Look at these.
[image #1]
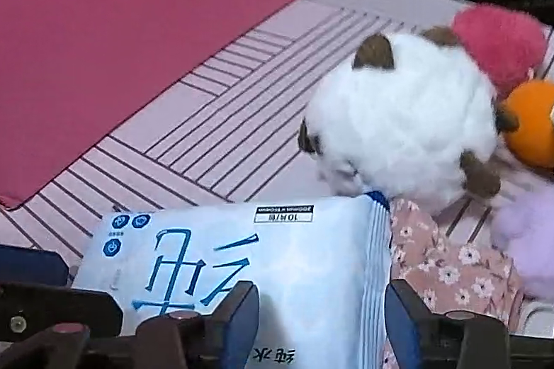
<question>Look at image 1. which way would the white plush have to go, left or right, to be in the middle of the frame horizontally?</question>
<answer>left</answer>
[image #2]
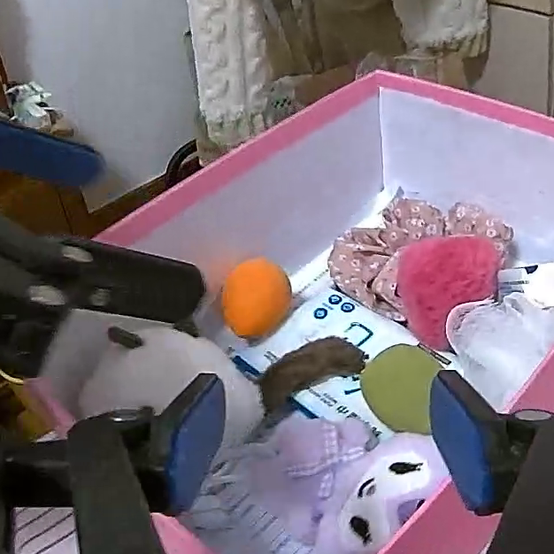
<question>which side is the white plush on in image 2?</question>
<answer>left</answer>
